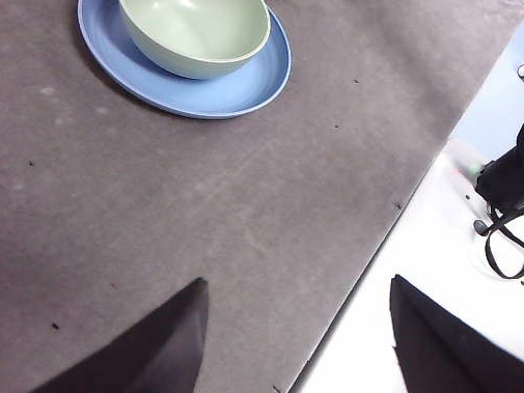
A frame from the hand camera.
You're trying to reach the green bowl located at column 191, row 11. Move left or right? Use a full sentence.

For alignment with the green bowl located at column 191, row 11, the direction of travel is left.

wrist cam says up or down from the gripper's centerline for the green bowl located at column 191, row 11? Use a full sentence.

In this camera frame, the fingers aim at the green bowl located at column 191, row 11 once they move up.

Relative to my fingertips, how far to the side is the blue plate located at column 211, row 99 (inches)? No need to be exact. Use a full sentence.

The TCP must translate sideways to align with the blue plate located at column 211, row 99, by 3 inches to the left.

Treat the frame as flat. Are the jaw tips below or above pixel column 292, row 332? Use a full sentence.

In the frame, the jaw tips are above pixel column 292, row 332.

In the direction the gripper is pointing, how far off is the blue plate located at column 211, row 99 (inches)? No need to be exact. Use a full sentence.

Moving straight along its axis, the tool tip reaches the level of the blue plate located at column 211, row 99 after 13 inches.

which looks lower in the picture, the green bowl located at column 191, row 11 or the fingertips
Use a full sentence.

In the picture, the fingertips appear lower than the green bowl located at column 191, row 11.

